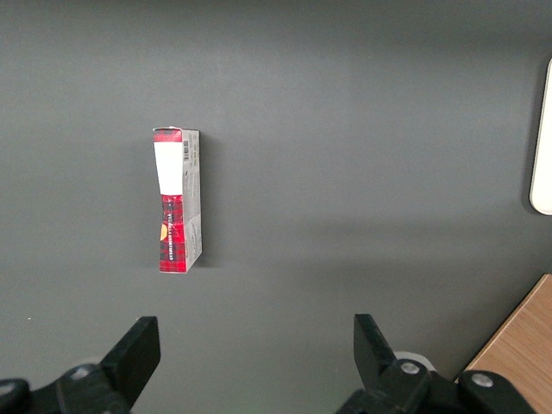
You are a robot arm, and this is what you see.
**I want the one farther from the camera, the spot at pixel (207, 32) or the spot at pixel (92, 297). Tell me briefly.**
The spot at pixel (92, 297) is further.

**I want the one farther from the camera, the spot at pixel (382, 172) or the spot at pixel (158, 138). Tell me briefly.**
The spot at pixel (382, 172) is further.

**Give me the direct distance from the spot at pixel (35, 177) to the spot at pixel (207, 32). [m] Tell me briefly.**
Just about 0.357 metres.

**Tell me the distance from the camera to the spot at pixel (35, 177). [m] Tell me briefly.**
Roughly 0.535 metres from the viewpoint.

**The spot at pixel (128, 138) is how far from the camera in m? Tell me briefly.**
About 0.522 metres from the camera.

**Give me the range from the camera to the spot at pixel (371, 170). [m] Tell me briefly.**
0.538 metres from the camera.

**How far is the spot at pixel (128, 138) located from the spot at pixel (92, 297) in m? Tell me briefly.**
About 0.287 metres.

